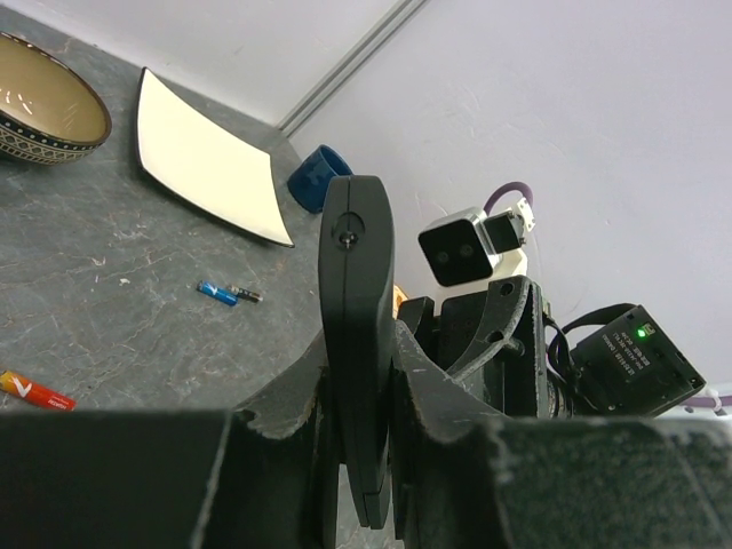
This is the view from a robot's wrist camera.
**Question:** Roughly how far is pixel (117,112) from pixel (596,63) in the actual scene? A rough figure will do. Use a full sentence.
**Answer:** The distance of pixel (117,112) from pixel (596,63) is about 70 cm.

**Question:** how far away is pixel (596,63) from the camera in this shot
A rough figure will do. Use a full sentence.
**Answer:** The z-distance from the camera to pixel (596,63) is 71 cm.

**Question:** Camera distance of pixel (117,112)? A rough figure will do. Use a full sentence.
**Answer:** The z-distance from the camera to pixel (117,112) is 51 cm.

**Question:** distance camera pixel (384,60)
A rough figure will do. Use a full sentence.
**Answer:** The distance from the camera to pixel (384,60) is 86 cm.

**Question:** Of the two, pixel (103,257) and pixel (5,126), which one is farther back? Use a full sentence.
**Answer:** Between pixel (103,257) and pixel (5,126), the object deeper in the scene is pixel (103,257).

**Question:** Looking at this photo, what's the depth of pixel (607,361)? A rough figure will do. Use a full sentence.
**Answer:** Pixel (607,361) has a depth from the camera of 26 cm.

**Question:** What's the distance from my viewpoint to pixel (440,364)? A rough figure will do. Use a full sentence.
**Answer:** The estimated depth of pixel (440,364) from the camera is 25 cm.

